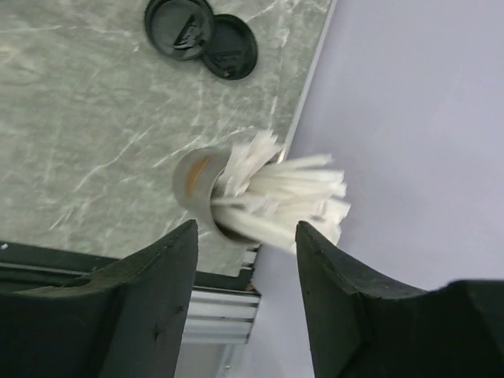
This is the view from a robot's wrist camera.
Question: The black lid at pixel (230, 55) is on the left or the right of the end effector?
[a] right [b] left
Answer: b

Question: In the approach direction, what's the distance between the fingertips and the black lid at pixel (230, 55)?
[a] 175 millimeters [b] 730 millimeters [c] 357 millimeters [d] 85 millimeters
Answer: c

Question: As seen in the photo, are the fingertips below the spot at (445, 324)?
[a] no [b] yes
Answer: a

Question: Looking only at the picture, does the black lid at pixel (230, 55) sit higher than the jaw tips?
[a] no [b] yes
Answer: b

